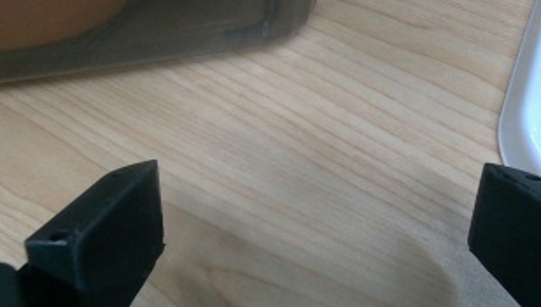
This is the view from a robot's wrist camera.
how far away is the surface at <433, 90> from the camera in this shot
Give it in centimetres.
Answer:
14.1
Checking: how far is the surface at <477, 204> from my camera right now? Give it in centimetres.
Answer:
8.5
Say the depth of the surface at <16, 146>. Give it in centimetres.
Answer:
13.1
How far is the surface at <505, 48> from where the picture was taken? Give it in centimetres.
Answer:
15.2
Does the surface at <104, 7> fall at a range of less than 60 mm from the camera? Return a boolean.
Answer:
false
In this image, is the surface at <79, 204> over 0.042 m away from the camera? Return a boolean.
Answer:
true
